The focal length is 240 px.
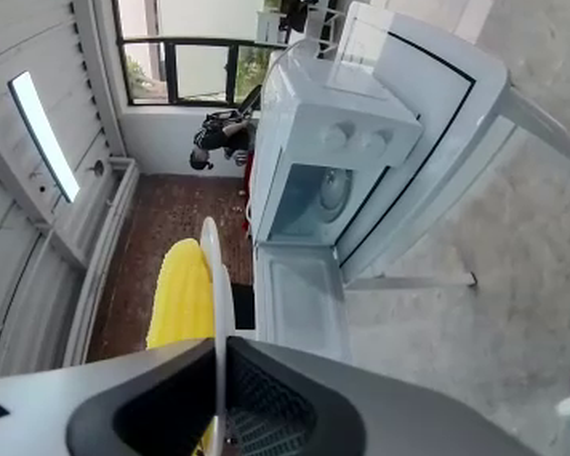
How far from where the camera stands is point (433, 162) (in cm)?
41.8

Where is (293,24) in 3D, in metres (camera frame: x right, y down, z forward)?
(0.188, -2.040, 2.044)

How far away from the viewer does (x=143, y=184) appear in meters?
3.493

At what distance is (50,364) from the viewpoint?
1627mm

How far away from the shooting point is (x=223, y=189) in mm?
3821

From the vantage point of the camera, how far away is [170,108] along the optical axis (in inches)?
117.70

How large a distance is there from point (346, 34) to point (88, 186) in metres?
3.349

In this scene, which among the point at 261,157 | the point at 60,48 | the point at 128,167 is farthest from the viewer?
the point at 128,167

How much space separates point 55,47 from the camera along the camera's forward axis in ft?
4.397

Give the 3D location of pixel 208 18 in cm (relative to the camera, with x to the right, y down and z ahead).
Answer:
(-77.9, -253.7, 224.2)

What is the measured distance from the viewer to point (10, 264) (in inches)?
47.22

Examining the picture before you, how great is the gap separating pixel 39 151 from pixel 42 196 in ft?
2.273

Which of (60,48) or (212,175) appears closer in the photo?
(60,48)

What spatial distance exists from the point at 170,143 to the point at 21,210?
2.374 metres

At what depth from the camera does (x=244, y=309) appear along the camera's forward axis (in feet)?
8.281

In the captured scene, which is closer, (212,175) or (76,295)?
(76,295)

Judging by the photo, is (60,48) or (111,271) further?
(111,271)

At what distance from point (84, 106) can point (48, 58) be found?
0.879 metres

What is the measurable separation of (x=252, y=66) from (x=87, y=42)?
83.57 inches

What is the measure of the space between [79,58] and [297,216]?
3232mm

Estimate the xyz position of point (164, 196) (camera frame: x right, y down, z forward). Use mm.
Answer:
(-1893, -513, 3468)

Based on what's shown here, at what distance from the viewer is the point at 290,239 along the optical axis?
0.722 metres

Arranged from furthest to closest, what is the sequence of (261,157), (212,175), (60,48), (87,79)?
(212,175) → (87,79) → (60,48) → (261,157)
